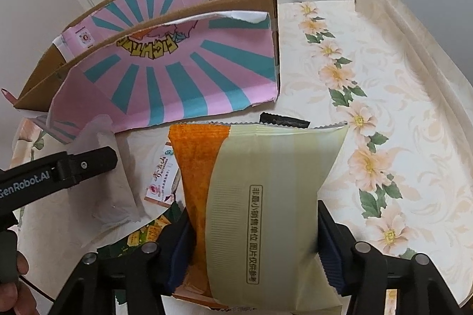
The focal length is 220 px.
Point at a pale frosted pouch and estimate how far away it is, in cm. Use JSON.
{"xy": [268, 176], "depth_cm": 8.9}
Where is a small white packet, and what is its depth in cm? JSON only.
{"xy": [102, 201], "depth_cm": 12.9}
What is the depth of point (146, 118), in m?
0.19
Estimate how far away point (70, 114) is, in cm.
15.7
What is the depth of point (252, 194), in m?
0.09
